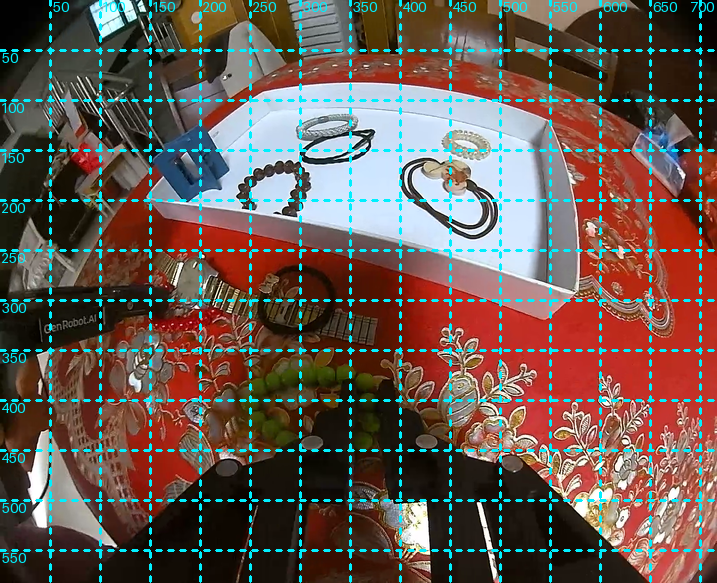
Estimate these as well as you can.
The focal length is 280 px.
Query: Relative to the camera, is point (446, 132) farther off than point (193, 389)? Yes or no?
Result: yes
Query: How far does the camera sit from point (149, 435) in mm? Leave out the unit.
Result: 131
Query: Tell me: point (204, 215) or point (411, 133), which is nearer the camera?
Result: point (204, 215)
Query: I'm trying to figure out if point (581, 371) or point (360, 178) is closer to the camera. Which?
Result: point (581, 371)
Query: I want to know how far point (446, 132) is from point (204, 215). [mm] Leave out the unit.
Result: 223
